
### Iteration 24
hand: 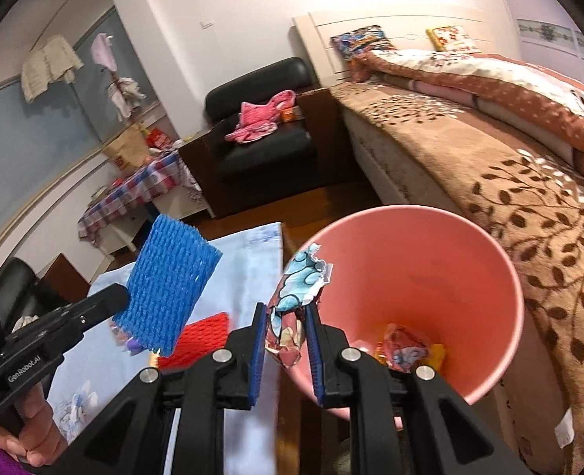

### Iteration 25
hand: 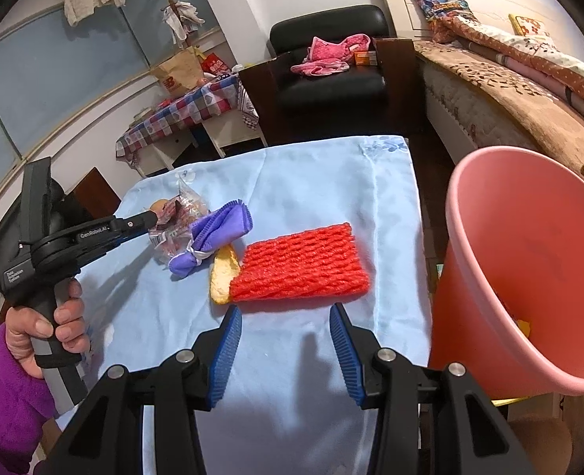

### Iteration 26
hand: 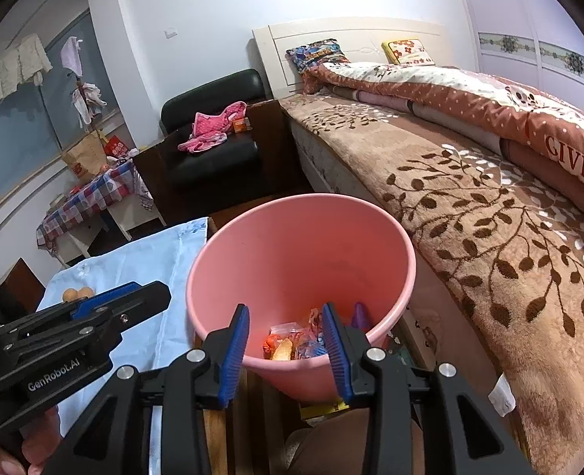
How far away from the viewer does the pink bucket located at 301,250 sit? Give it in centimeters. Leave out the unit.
34.0
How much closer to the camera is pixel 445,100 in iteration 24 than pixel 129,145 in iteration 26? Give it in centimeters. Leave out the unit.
115.5
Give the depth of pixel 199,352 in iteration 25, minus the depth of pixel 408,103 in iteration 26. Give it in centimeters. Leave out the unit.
-47.0
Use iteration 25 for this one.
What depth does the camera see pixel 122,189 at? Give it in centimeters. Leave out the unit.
169.2
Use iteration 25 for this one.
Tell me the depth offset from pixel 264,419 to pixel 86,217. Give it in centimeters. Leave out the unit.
75.8
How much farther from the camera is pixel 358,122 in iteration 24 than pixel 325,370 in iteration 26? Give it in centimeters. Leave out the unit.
72.0
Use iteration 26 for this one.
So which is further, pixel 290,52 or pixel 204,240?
pixel 290,52
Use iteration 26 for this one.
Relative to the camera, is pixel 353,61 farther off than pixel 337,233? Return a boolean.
True
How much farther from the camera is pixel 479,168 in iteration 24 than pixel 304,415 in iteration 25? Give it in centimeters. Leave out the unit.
17.0
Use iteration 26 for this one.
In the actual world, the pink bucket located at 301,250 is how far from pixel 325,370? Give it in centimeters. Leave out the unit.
20.4
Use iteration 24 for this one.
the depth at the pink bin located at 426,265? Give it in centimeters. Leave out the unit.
26.9
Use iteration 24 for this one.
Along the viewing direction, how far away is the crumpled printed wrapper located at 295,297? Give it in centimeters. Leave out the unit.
11.9
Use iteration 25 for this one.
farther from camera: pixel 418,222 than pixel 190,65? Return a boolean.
False
